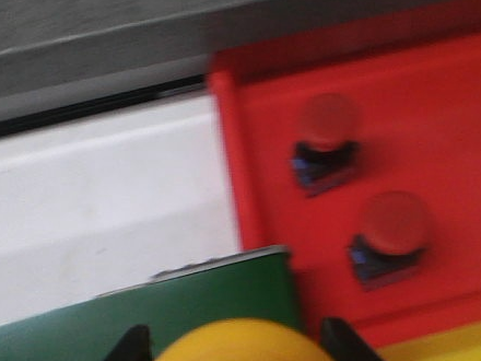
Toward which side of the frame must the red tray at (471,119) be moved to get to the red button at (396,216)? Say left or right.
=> left
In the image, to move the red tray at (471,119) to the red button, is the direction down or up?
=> down
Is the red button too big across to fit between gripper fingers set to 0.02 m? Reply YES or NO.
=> YES
